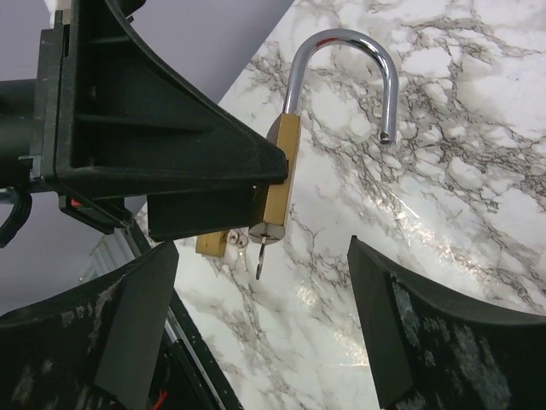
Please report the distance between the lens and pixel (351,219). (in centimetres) Depth: 39.0 cm.
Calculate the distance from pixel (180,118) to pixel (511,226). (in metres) Estimated: 0.313 m.
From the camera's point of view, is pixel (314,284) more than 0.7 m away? no
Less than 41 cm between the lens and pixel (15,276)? no
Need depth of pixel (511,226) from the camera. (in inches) Its depth is about 12.1 in.
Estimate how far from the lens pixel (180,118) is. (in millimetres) About 136 mm.
